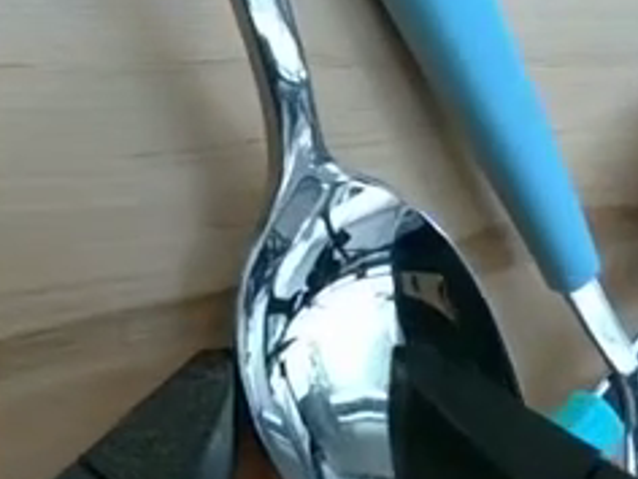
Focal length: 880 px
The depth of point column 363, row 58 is 11.5 cm.
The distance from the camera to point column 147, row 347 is 9.3 cm.
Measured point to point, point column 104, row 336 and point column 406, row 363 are 3.5 cm apart.
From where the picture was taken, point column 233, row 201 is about 9.8 cm away.
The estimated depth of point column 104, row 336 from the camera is 9.0 cm.
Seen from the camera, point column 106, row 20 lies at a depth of 8.7 cm.
